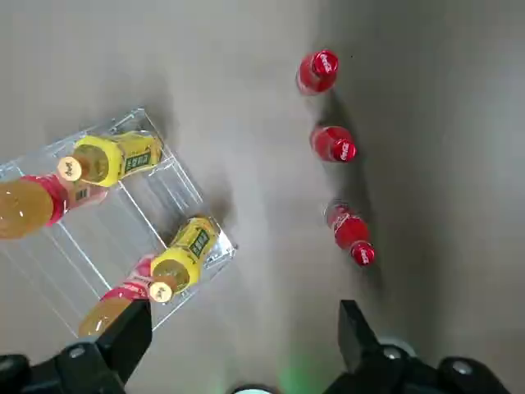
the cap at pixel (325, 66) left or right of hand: right
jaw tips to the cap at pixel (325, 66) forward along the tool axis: 24.6 cm
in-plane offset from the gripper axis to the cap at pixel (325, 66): 7.7 cm to the right, then 18.2 cm up
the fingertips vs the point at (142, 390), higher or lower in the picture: higher
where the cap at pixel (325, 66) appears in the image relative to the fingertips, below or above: above
